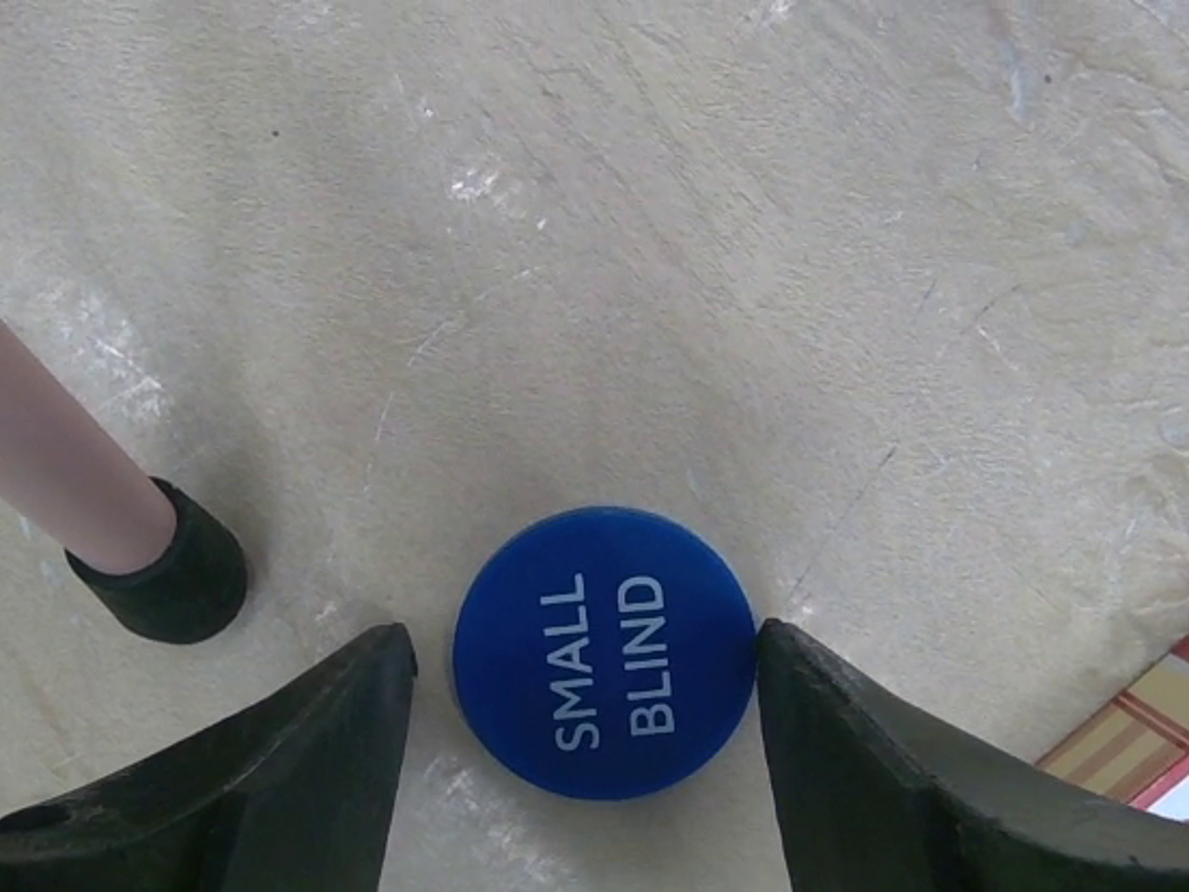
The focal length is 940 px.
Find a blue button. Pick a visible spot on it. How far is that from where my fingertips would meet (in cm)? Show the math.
Where the fingertips would meet: at (574, 696), depth ≈ 14.8 cm
Blue button: at (606, 653), depth ≈ 14.4 cm
Forward = object depth − fingertip depth = 14.4 − 14.8 = -0.4 cm
Right of the fingertips ≈ 0.5 cm
Down from the fingertips ≈ -0.7 cm
Straight-line distance = √(forward² + right² + down²) = √((-0.4)² + 0.5² + (-0.7)²) = 0.9 cm
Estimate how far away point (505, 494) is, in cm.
14.8
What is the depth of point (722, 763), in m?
0.158
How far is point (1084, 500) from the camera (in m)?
0.150
